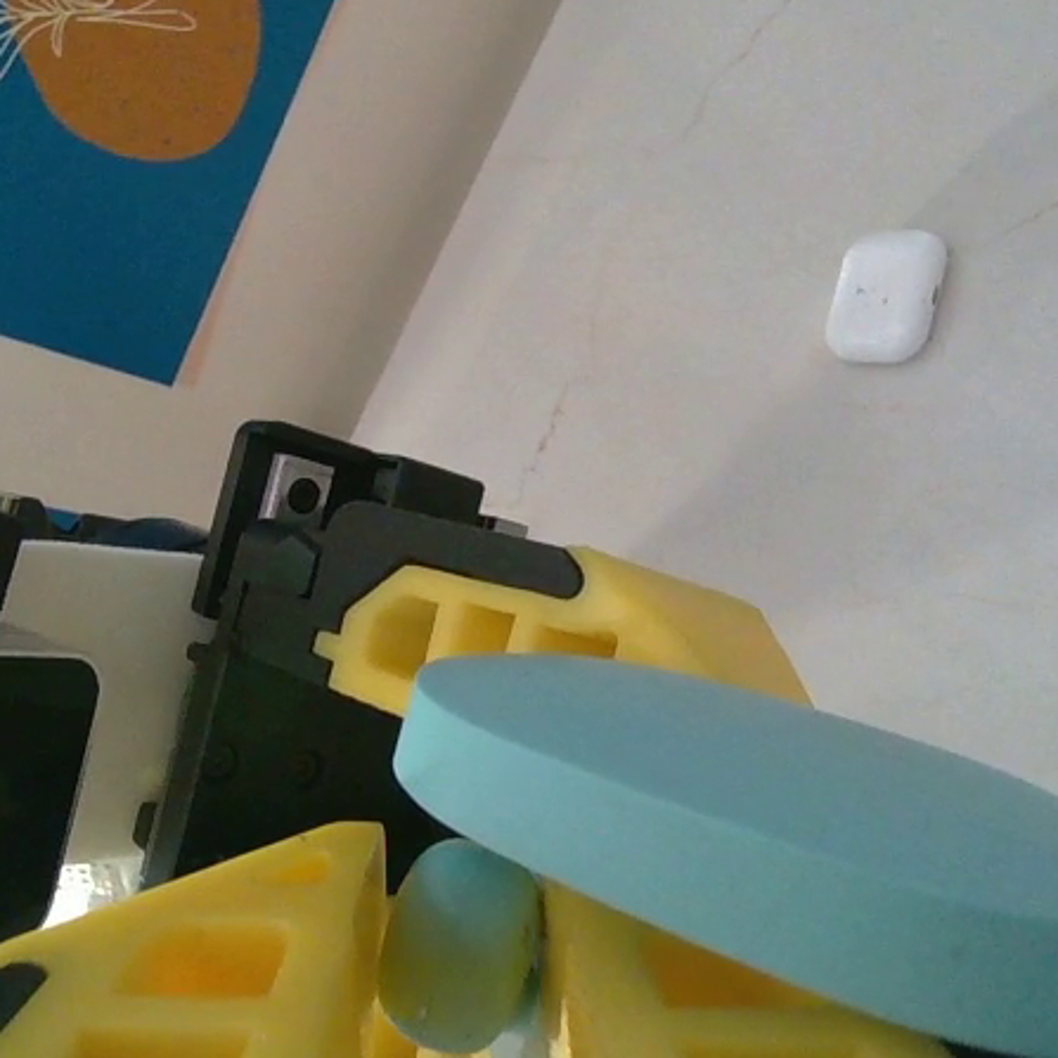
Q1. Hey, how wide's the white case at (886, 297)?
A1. 43 mm

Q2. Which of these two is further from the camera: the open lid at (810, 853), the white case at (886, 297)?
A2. The white case

